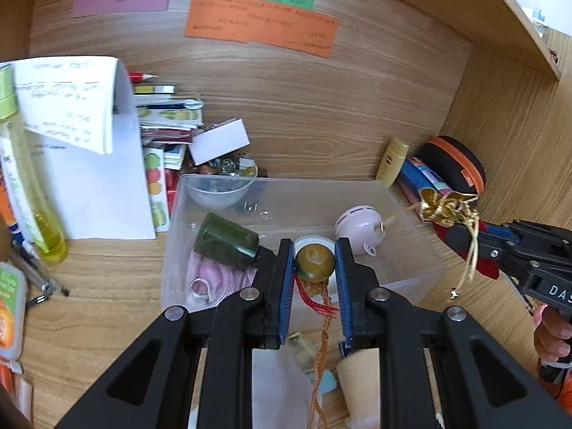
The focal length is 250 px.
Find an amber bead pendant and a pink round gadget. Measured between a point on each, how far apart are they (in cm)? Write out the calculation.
Amber bead pendant: at (315, 262), depth ≈ 10.7 cm
Pink round gadget: at (359, 229), depth ≈ 27.2 cm
Offset across the image ≈ 5.0 cm
Depth offset = 27.2 - 10.7 = 16.5 cm
Straight-line distance = sqrt(offset across the image^2 + depth offset^2) = sqrt(5.0^2 + 16.5^2) = 17.2 cm
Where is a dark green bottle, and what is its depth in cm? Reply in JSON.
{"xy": [227, 242], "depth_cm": 19.9}
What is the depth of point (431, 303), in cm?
26.9
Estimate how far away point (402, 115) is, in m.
0.446
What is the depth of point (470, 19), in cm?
26.1
